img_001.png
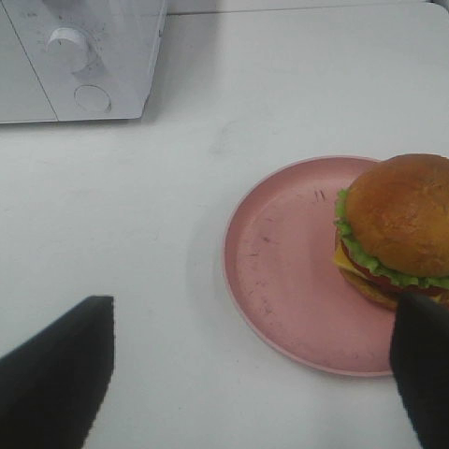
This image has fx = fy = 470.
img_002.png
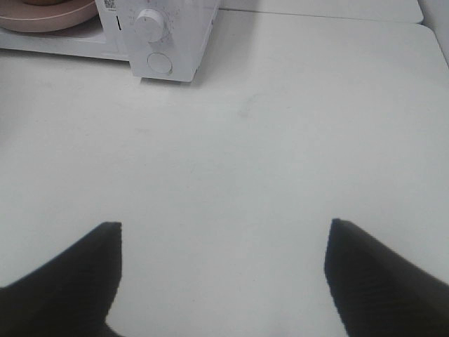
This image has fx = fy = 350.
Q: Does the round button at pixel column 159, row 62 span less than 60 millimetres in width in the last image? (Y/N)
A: Y
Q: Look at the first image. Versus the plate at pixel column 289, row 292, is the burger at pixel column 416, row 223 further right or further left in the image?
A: Right
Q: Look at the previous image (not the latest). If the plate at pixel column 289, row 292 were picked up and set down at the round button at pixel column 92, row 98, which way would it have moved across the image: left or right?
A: Left
